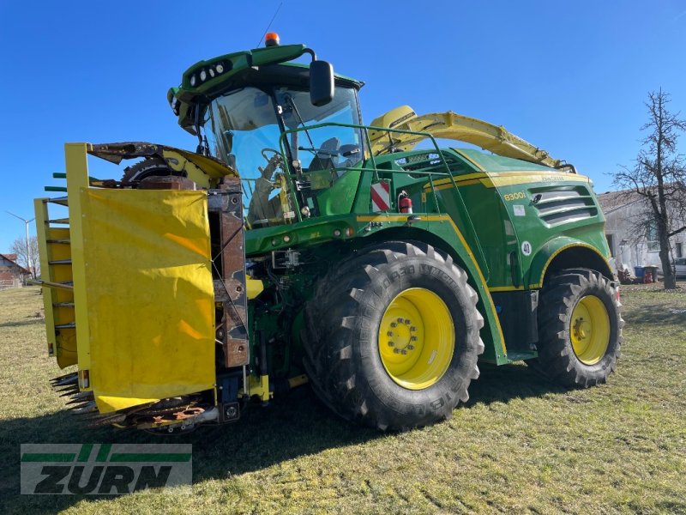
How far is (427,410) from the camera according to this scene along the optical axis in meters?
3.92

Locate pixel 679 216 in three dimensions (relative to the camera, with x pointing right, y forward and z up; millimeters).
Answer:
(10815, 15727, 1309)

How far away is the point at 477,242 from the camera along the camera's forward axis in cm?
514

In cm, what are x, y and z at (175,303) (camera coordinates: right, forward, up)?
(-102, 297, -28)

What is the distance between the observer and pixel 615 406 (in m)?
4.66

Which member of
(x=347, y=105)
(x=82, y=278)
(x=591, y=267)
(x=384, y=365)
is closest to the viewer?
(x=82, y=278)

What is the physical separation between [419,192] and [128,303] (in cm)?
343

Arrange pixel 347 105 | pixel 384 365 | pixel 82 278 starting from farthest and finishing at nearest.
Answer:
pixel 347 105 → pixel 384 365 → pixel 82 278

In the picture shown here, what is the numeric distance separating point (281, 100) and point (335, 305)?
1.96 metres

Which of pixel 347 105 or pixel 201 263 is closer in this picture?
pixel 201 263

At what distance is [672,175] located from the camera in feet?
51.1

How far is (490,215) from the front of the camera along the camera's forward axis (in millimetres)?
5406

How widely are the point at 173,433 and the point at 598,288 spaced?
4797mm

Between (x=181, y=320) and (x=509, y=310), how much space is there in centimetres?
369

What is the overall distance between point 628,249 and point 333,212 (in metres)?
32.3

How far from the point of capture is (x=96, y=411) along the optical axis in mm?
3096

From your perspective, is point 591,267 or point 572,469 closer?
point 572,469

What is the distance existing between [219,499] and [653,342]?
24.8 ft

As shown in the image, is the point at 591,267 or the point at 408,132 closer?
the point at 408,132

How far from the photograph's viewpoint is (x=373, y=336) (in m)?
3.70

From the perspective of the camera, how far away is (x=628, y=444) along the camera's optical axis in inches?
147

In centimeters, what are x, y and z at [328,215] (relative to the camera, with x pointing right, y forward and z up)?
(-12, 425, 37)

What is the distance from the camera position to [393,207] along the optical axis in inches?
188
